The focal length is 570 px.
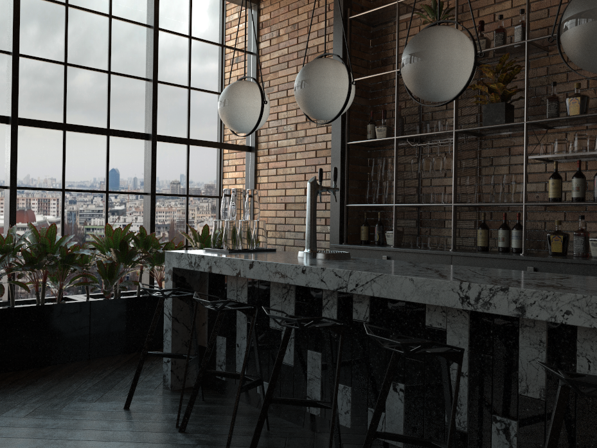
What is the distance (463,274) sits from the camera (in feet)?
8.08

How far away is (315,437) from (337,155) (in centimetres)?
289

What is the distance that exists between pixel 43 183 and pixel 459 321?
3713 mm

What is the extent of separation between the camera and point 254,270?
120 inches

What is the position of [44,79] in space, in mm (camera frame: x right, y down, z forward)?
(-2118, -1203, 4695)

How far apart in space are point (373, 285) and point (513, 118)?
2464mm

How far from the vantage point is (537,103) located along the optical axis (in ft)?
14.1

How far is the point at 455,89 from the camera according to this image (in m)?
2.54

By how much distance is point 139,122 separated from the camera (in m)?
5.28

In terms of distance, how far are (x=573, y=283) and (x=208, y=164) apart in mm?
4235

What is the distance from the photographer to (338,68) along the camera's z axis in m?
3.03

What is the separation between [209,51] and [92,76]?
1313 mm

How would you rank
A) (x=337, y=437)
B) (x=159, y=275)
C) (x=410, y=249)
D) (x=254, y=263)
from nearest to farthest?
(x=337, y=437) → (x=254, y=263) → (x=410, y=249) → (x=159, y=275)

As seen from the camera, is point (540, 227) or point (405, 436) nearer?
point (405, 436)

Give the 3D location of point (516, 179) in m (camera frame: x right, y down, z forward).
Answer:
(1.61, -0.33, 4.21)

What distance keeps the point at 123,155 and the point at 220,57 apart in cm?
153

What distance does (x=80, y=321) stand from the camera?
14.3 ft

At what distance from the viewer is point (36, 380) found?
384 cm

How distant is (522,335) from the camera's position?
218cm

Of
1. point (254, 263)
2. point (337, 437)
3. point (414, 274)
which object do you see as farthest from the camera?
point (254, 263)

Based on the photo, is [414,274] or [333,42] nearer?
[414,274]

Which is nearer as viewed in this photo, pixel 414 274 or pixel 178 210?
pixel 414 274

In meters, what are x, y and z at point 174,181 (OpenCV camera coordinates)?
(-1.21, -0.42, 5.55)
